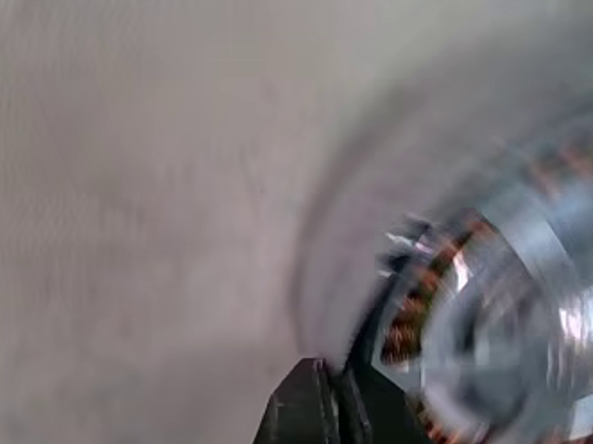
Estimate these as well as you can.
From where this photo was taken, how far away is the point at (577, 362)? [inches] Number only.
4.8
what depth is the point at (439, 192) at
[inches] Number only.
4.3
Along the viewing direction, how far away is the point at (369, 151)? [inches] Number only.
4.1
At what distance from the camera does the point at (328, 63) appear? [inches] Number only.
4.1
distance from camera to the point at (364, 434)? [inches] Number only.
3.1
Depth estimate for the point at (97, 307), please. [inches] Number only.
4.0
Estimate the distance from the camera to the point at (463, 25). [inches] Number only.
4.3
